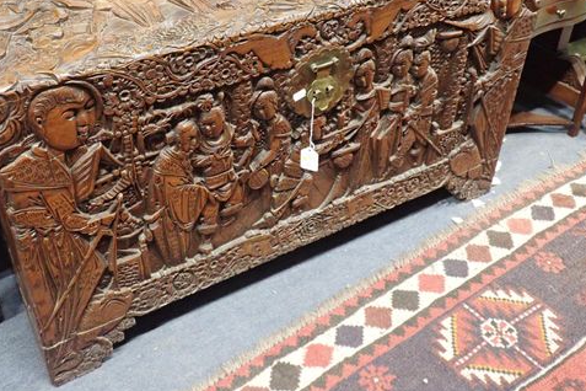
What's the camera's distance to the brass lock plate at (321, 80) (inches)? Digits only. 62.4
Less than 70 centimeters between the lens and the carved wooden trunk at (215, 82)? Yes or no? No
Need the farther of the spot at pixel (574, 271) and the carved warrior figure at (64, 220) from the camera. spot at pixel (574, 271)
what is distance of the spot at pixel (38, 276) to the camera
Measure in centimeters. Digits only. 147.3
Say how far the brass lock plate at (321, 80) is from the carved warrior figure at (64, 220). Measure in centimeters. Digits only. 46.0
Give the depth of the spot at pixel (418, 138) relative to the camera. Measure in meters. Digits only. 1.799
